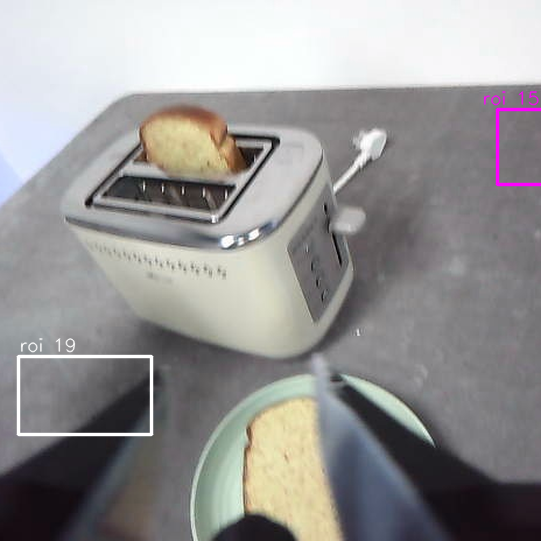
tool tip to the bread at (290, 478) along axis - 23.4 cm.
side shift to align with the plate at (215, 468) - Left 2.8 cm.
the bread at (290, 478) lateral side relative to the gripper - Right.
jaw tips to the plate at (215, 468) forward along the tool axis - 27.2 cm.
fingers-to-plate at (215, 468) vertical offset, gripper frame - Down 25.6 cm.
